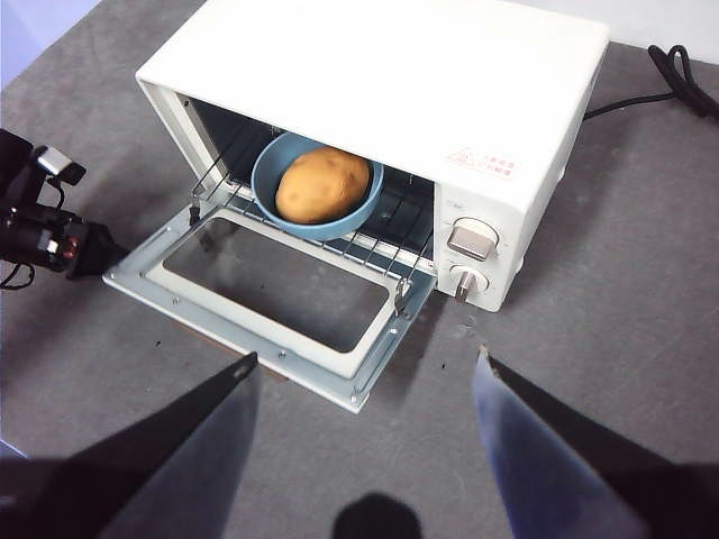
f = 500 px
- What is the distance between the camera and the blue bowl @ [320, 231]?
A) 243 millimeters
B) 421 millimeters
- B
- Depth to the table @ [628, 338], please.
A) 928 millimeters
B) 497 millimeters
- B
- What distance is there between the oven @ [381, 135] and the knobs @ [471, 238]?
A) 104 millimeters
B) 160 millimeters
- A
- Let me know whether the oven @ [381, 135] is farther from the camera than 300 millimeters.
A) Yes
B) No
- A
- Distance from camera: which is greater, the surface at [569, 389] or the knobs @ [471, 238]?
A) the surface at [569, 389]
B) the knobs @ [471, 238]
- A
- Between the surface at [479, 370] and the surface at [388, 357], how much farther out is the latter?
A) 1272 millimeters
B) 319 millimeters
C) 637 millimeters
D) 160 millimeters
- B
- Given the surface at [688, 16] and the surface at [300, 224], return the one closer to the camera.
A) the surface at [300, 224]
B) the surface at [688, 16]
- A
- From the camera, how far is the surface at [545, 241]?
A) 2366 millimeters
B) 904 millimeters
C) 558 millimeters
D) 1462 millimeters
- C
